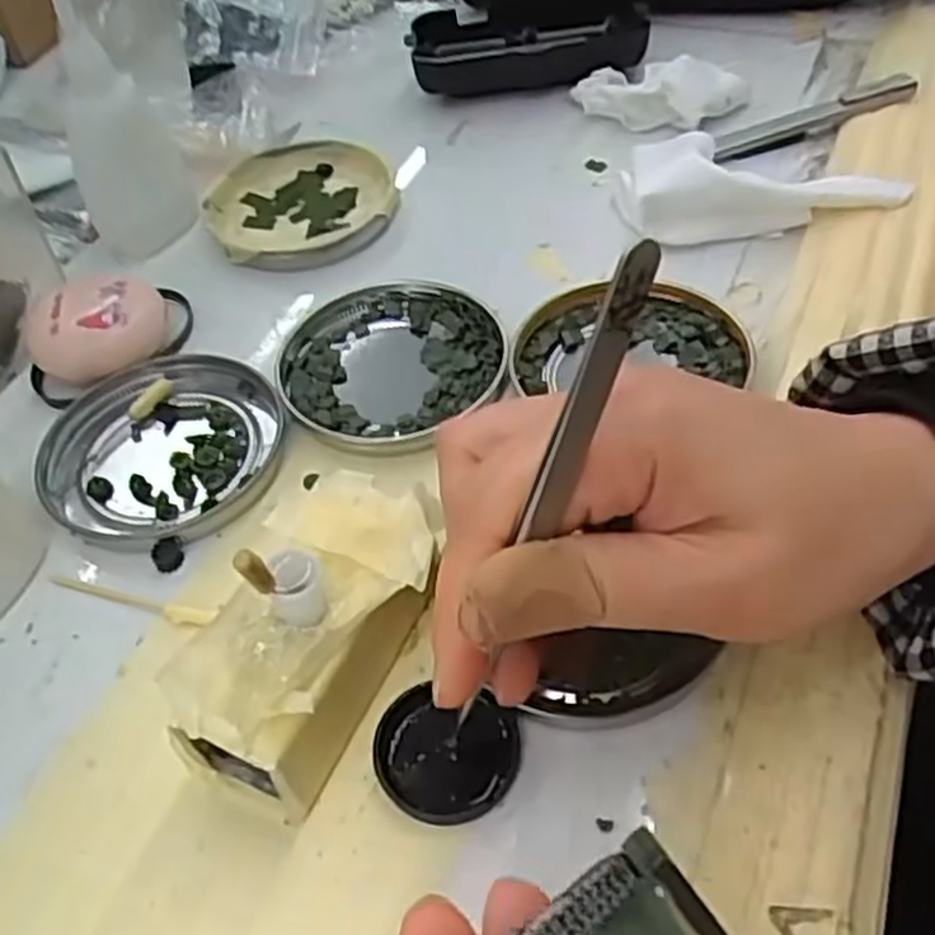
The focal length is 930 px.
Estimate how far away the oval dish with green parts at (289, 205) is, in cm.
39.3
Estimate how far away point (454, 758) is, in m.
0.230
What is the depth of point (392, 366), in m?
0.324
